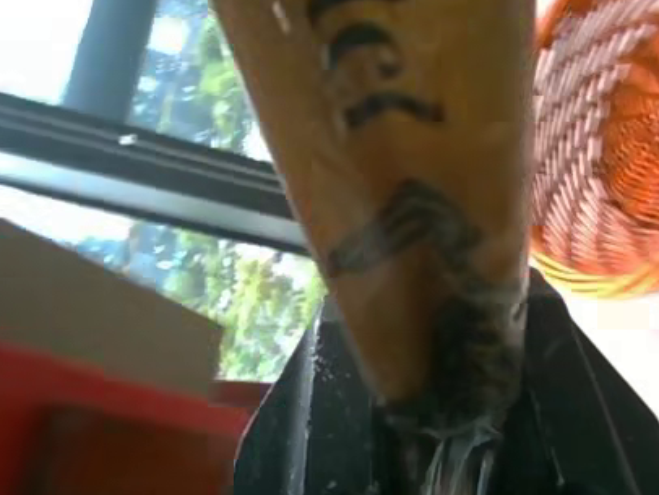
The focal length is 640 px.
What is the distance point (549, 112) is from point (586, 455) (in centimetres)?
34.2

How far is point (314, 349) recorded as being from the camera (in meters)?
0.069

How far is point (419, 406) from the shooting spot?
0.063 meters

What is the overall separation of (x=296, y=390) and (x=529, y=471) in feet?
0.080

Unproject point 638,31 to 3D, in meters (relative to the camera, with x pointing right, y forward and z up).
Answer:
(0.166, 0.334, 0.116)

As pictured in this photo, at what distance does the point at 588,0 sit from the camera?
35.9 cm

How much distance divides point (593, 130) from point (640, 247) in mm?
81

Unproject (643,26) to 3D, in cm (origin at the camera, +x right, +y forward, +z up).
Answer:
(16.7, 33.1, 11.8)

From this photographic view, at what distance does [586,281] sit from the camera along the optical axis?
0.324 metres

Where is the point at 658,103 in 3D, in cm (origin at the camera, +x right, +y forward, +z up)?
(17.0, 32.1, 7.5)

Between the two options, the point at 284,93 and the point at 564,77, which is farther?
the point at 564,77

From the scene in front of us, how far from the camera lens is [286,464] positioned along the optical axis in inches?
2.39

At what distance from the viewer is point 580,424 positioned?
60mm

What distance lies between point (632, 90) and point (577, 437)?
329 mm

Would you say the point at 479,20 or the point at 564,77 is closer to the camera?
the point at 479,20

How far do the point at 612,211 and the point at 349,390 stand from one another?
30.4cm

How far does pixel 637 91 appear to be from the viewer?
1.097 ft

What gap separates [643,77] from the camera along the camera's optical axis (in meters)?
0.332

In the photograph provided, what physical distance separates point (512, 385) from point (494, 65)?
0.102 feet

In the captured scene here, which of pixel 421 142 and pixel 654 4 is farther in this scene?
pixel 654 4

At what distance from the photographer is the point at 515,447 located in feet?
0.207
